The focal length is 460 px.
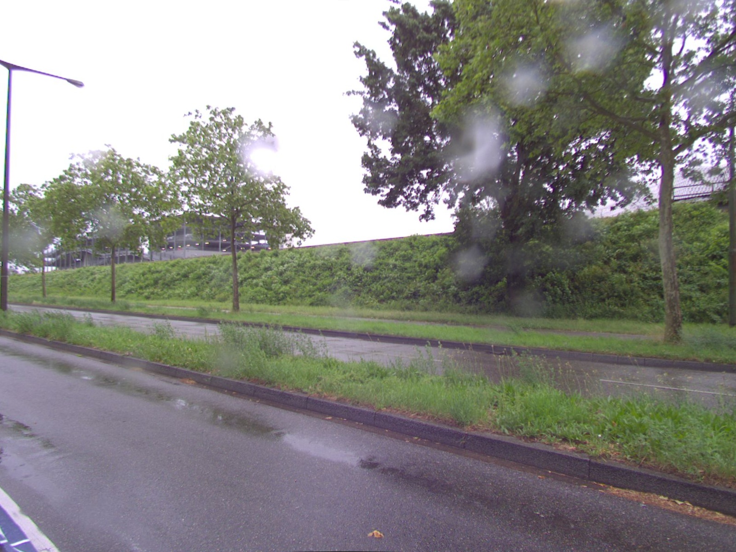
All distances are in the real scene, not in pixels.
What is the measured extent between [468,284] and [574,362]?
44.5 ft

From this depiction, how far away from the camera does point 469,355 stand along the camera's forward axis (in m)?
11.1

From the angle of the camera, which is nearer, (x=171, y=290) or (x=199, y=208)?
(x=199, y=208)

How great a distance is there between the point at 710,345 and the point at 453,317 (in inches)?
523

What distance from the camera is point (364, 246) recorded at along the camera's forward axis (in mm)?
39709

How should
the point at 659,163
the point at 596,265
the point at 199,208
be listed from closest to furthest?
the point at 659,163 < the point at 596,265 < the point at 199,208

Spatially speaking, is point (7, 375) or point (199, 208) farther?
point (199, 208)

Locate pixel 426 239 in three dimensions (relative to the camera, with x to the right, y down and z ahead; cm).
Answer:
(466, -285, 3729)

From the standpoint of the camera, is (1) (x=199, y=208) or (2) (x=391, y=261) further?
(2) (x=391, y=261)

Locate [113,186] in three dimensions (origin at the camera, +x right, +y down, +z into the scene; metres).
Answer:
(-17.23, -5.88, 30.25)

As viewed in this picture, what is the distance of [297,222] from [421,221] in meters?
6.37

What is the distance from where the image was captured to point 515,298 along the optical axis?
2489cm

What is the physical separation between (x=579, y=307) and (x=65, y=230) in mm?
31098

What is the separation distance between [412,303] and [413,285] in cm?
185

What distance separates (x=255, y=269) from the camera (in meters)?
46.9

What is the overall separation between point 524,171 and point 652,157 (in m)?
6.73

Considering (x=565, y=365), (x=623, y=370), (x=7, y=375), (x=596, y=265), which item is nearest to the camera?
(x=7, y=375)

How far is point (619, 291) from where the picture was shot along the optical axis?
75.0 ft

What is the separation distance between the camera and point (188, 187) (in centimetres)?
2476

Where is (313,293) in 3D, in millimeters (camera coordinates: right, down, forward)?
(-4394, 1365, 36854)

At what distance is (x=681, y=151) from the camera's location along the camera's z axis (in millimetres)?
11852

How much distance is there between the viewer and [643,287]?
22.4 m

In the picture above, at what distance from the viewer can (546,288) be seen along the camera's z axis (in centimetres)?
2606
